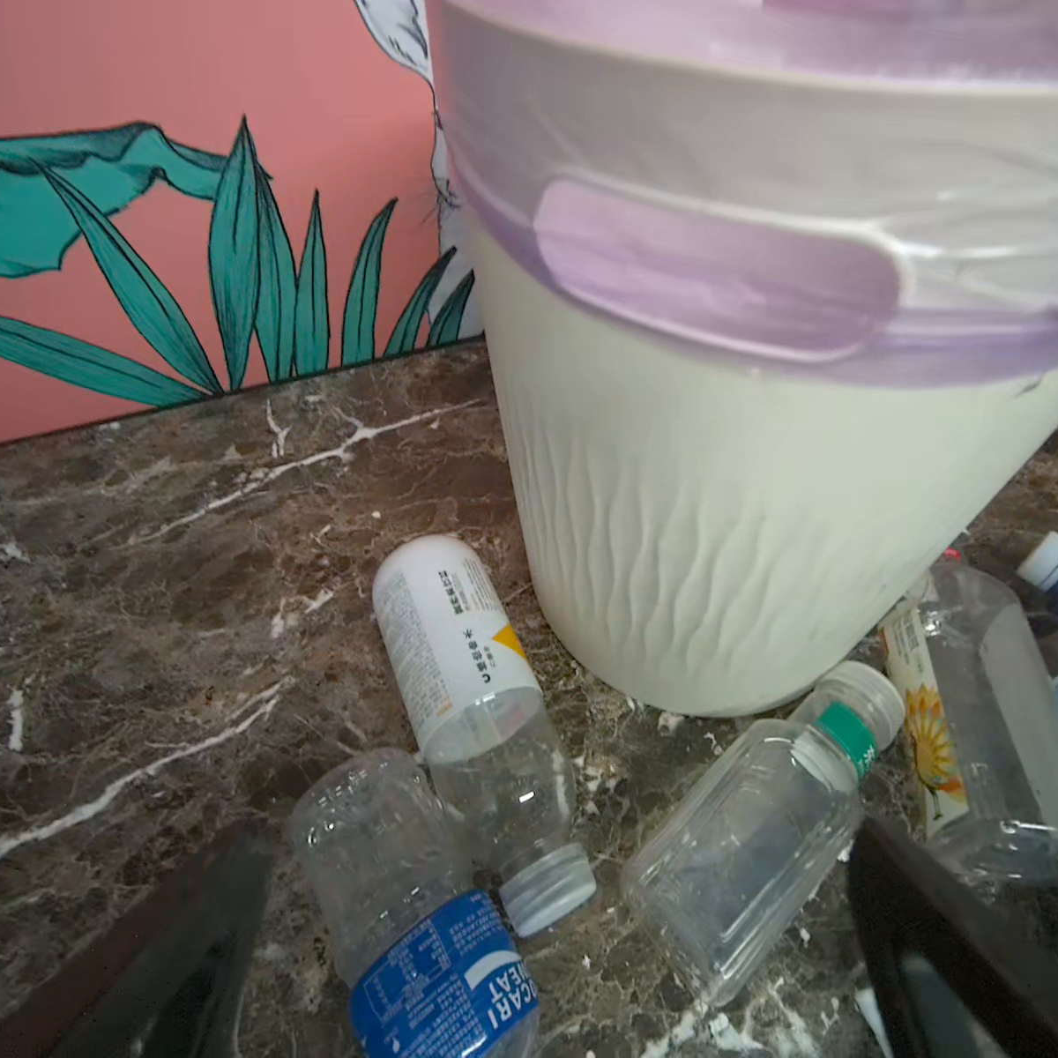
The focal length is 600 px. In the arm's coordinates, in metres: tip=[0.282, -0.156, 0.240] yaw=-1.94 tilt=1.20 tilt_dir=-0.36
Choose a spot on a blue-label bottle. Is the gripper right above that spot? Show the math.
Blue-label bottle: at (428, 962)
Where the gripper would land: (551, 1006)
Gap right in the picture ≈ -0.046 m
Gap up in the picture ≈ 0.008 m
Picture right, in the arm's axes = (cos(yaw), sin(yaw)) = (cos(-1.94), sin(-1.94)) = (-0.361, -0.933)
Picture up, in the arm's axes = (-sin(yaw), cos(yaw)) = (0.933, -0.361)
Move = gap right × picture right + gap up × picture up = -0.046 × (-0.361, -0.933) + 0.008 × (0.933, -0.361) = (0.024, 0.040) m
New position = tip + move = (0.282, -0.156) + (0.024, 0.040) = (0.306, -0.116) m
Length of the move = √(0.024² + 0.040²) = 0.047 m
Lined up (within 0.02 m)? 0.047 ≥ 0.02, so no
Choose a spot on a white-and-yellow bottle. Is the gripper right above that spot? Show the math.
White-and-yellow bottle: at (455, 642)
Where the gripper would land: (551, 1006)
Gap right in the picture ≈ -0.047 m
Gap up in the picture ≈ 0.130 m
Picture right, in the arm's axes = (cos(yaw), sin(yaw)) = (cos(-1.94), sin(-1.94)) = (-0.361, -0.933)
Picture up, in the arm's axes = (-sin(yaw), cos(yaw)) = (0.933, -0.361)
Move = gap right × picture right + gap up × picture up = -0.047 × (-0.361, -0.933) + 0.130 × (0.933, -0.361) = (0.138, -0.003) m
New position = tip + move = (0.282, -0.156) + (0.138, -0.003) = (0.420, -0.159) m
Length of the move = √(0.138² + (-0.003)²) = 0.138 m
Lined up (within 0.02 m)? 0.138 ≥ 0.02, so no
